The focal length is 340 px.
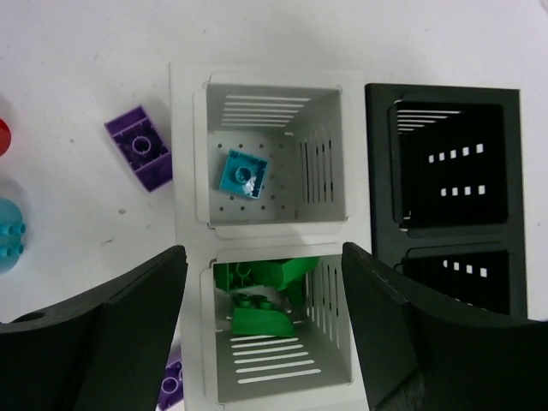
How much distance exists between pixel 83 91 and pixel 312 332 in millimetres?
269

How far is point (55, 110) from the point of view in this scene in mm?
275

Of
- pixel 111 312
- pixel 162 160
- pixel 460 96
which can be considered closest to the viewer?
pixel 111 312

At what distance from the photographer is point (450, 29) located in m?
0.35

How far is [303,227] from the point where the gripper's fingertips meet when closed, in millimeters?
40

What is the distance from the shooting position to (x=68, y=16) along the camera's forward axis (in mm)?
277

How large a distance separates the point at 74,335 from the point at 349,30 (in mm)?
349

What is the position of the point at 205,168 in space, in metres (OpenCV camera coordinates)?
(-0.036, -0.020, 0.173)

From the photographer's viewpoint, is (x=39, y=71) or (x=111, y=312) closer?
(x=111, y=312)

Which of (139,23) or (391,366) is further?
(139,23)

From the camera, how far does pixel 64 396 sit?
2.60 inches

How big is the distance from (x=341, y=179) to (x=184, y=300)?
10.7 cm

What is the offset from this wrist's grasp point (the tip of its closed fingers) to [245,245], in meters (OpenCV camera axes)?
(-0.011, 0.000, 0.028)

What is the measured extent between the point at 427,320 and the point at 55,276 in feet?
0.98

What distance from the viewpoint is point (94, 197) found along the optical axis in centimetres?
28.1

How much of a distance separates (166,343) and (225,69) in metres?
0.13

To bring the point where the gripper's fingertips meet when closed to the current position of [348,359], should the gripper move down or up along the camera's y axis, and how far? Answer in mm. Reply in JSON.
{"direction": "down", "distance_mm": 67}

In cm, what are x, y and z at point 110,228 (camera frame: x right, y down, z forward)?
(-13.9, 1.7, 28.4)

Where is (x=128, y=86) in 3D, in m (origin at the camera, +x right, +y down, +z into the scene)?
(-0.125, -0.103, 0.287)

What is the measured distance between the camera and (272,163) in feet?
0.94

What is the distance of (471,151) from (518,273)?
8.7 cm

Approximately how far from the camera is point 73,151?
277 mm

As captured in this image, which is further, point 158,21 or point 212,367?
point 158,21

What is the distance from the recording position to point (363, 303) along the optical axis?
0.371 feet

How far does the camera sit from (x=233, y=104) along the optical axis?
209mm

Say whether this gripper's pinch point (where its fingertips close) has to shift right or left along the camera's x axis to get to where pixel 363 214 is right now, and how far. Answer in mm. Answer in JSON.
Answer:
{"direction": "right", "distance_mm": 55}

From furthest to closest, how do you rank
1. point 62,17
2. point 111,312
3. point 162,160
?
point 62,17 > point 162,160 > point 111,312
